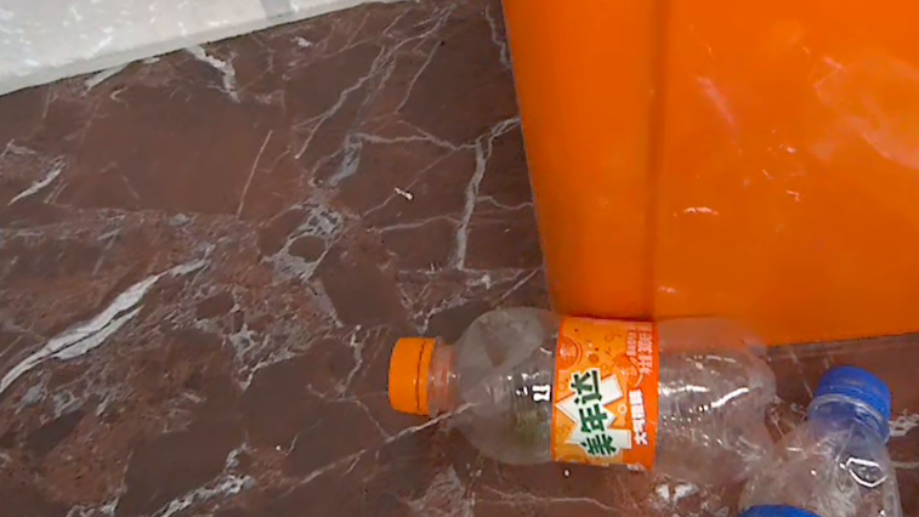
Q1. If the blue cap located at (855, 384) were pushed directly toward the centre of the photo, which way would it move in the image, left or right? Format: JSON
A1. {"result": "left"}

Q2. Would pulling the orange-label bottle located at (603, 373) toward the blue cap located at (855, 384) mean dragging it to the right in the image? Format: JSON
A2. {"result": "yes"}

